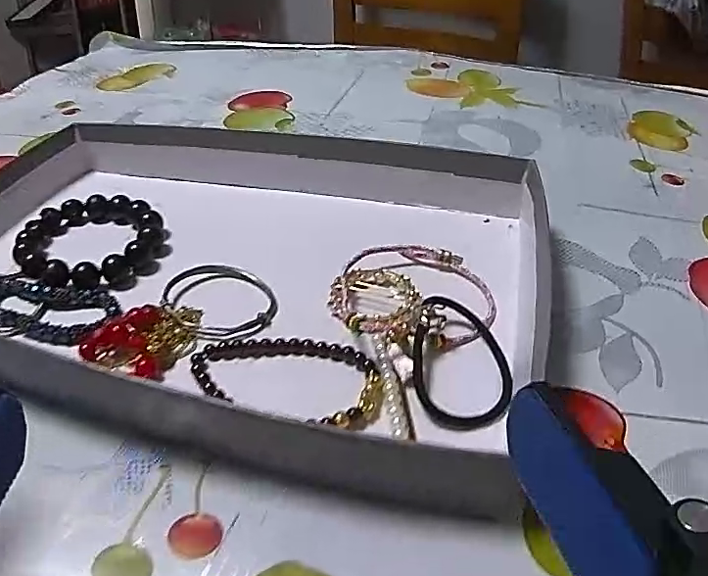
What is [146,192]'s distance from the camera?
1.151ft

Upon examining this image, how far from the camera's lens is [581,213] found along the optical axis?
339mm

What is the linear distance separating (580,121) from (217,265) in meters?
0.32

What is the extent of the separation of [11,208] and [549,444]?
32.7 centimetres

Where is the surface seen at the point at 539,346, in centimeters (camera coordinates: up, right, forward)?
(-2.1, 6.6, 20.6)

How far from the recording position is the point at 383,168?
12.89 inches

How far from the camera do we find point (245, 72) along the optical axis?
0.55 meters

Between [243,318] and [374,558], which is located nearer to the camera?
[374,558]

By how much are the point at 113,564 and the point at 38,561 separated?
1.00 inches

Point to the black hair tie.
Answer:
(461, 365)

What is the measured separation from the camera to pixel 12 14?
2.13m

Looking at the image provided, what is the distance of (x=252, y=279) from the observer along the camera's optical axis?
279mm

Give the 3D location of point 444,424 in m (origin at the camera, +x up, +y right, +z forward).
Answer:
(-0.049, 0.033, 0.213)

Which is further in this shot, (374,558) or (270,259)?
(270,259)

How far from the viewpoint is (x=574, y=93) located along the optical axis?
0.50m

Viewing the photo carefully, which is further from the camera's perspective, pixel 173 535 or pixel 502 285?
pixel 502 285

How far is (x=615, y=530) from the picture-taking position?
7.9cm

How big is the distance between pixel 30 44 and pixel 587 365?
2.77m
